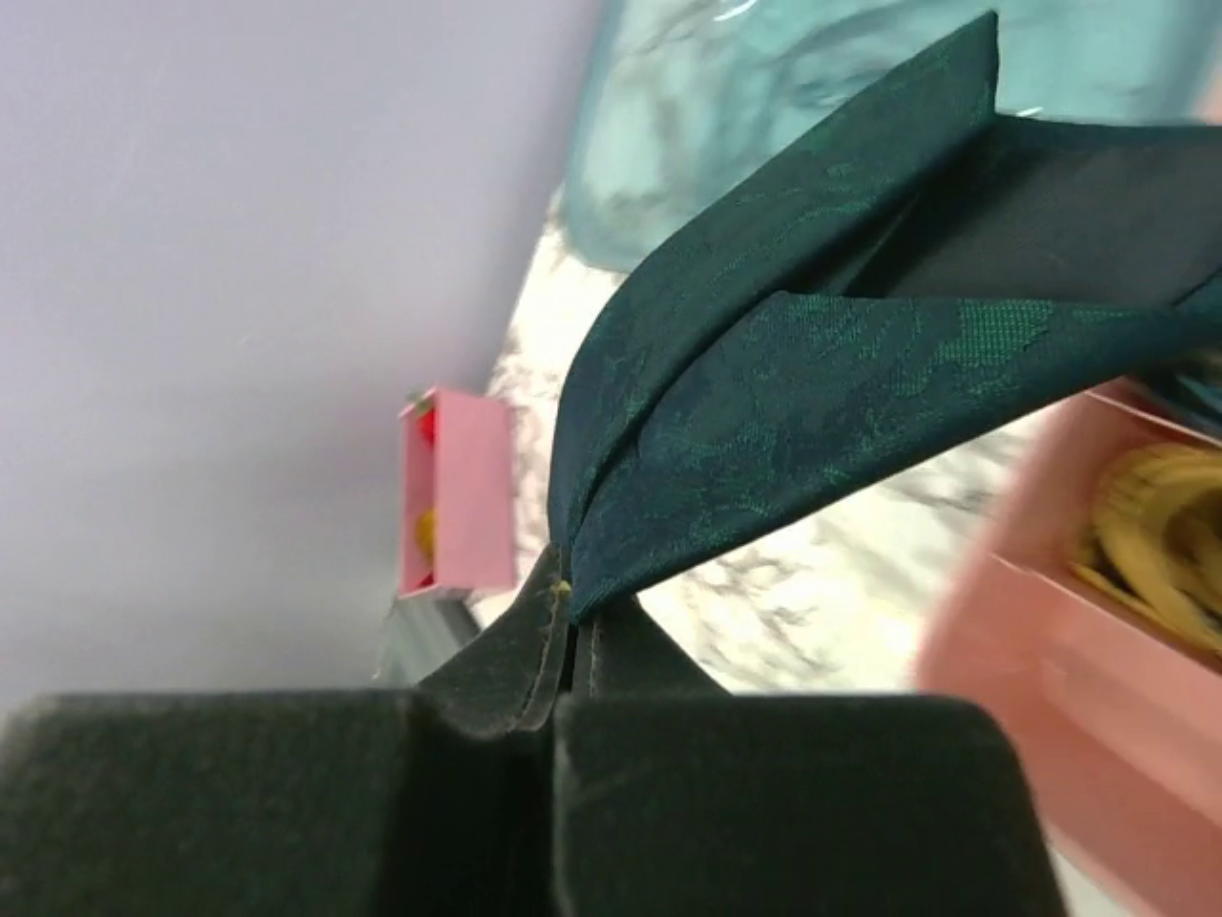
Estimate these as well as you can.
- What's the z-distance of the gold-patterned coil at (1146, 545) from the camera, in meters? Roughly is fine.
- About 0.22 meters
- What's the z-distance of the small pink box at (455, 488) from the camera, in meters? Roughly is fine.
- About 0.61 meters
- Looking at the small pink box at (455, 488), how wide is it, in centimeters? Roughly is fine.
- About 10 centimeters
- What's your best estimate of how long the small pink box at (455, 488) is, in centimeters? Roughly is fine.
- About 16 centimeters
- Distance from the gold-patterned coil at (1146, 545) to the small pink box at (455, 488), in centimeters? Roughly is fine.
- About 48 centimeters
